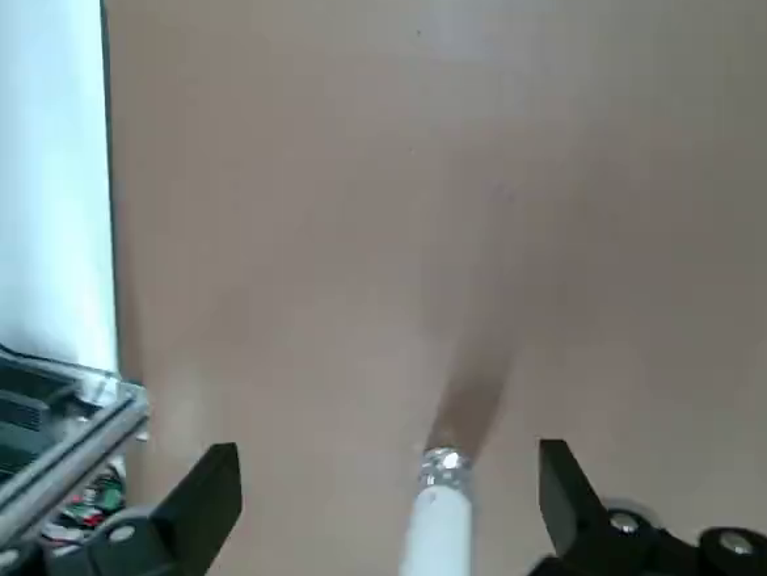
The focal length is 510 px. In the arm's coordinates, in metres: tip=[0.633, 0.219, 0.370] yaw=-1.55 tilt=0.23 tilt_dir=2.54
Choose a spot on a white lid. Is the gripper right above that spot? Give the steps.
White lid: pixel (433, 541)
Spot straight below the gripper: (462, 212)
Offset right in the picture: about -0.015 m
Offset up in the picture: about -0.270 m
Picture right, in the arm's axes = (cos(yaw), sin(yaw)) = (cos(-1.55), sin(-1.55)) = (0.021, -1.000)
Picture up, in the arm's axes = (-sin(yaw), cos(yaw)) = (1.000, 0.021)
Move = offset right * picture right + offset up * picture up = -0.015 * (0.021, -1.000) + (-0.270) * (1.000, 0.021) = (-0.270, 0.009) m
New position = tip + move = (0.633, 0.219) + (-0.270, 0.009) = (0.363, 0.228) m
Length of the move = sqrt((-0.270)^2 + 0.009^2) = 0.270 m
Lined up (within 0.02 m)? 0.270 >= 0.02, so no
